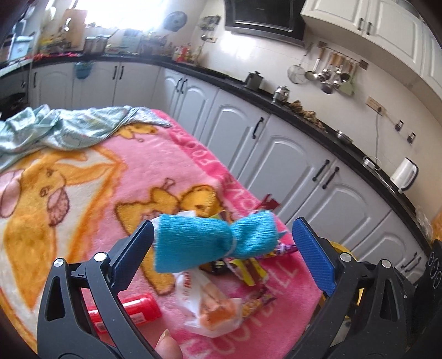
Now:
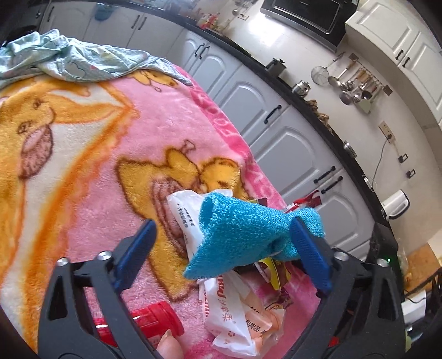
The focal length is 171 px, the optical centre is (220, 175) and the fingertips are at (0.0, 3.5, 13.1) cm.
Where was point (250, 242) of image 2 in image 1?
[187, 242]
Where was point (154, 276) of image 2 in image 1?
[145, 278]
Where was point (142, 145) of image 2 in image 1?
[132, 190]
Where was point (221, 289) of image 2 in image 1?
[187, 282]
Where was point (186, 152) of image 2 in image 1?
[167, 188]
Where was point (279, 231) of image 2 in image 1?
[211, 233]
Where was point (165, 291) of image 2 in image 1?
[153, 288]
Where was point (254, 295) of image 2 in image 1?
[212, 286]
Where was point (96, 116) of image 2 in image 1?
[95, 175]
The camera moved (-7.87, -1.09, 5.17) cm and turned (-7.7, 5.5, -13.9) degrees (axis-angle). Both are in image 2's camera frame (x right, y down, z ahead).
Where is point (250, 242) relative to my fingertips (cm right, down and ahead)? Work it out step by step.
Same point in image 1: (187, 242)
Lens distortion: too large to triangulate
Depth: about 10.7 cm
Right of the camera: about 2.0 cm
Down from the camera: about 4.4 cm
Offset = (right, down, depth) - fingertips = (2.0, 4.4, 10.7) - (0.0, 3.5, 13.1) = (2.0, 0.9, -2.4) cm
Between the fingers? maybe
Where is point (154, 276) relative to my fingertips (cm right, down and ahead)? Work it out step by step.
Same point in image 1: (145, 278)
Lens distortion: too large to triangulate
Depth: about 12.4 cm
Right of the camera: about -5.9 cm
Down from the camera: about 8.9 cm
Offset = (right, down, depth) - fingertips = (-5.9, 8.9, 12.4) - (0.0, 3.5, 13.1) = (-5.9, 5.4, -0.7) cm
Between the fingers? no
